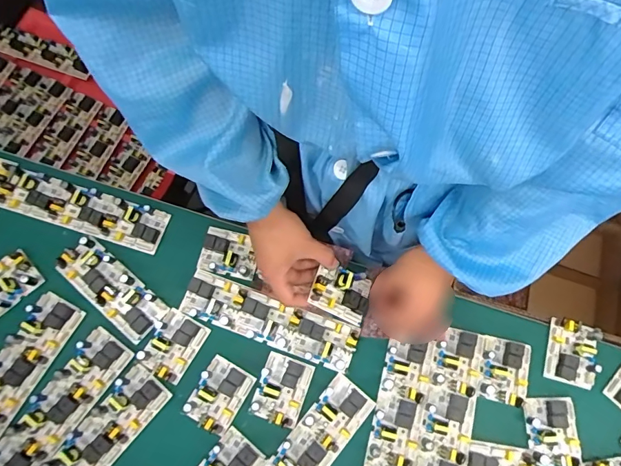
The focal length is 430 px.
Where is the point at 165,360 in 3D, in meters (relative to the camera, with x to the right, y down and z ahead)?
(-0.190, 0.168, 0.580)

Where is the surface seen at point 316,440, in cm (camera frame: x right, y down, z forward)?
(0.9, 25.9, 53.9)

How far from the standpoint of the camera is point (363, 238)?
1.751 feet

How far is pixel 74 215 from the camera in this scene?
64.2cm

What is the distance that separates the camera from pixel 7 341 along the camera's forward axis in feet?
1.93

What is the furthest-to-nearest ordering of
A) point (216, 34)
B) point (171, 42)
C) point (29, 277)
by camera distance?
1. point (29, 277)
2. point (171, 42)
3. point (216, 34)

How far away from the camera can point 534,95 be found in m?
0.27

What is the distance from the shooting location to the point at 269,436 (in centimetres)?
55.9

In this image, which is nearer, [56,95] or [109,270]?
[109,270]

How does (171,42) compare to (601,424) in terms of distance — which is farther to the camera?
(601,424)

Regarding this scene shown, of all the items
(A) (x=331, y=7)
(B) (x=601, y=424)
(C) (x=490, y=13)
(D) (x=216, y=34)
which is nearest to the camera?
(C) (x=490, y=13)

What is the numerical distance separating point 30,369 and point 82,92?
2.306 feet

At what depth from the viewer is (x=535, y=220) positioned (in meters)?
0.42

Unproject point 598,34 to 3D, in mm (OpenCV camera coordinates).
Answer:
(148, -102, 216)

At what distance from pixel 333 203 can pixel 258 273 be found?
201mm

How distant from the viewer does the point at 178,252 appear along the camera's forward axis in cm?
62.8

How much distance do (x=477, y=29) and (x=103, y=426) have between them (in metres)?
0.59

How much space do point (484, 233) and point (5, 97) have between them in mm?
1137

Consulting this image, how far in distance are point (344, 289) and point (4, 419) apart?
0.46 metres

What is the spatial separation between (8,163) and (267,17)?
59.6cm

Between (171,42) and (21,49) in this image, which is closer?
(171,42)

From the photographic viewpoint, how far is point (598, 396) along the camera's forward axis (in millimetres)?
552

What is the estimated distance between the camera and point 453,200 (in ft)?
1.55
